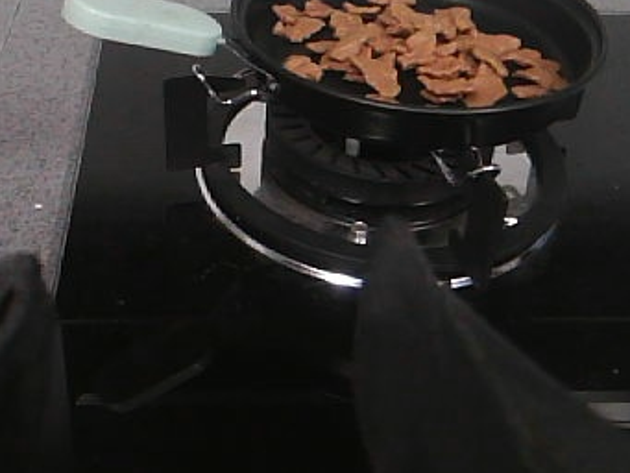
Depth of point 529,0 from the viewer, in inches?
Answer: 17.2 inches
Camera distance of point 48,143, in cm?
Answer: 45.9 centimeters
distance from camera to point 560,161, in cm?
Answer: 45.4 centimeters
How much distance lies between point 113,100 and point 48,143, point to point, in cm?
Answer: 4.8 centimeters
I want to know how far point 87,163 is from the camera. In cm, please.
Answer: 44.4 centimeters
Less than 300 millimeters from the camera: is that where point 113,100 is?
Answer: no
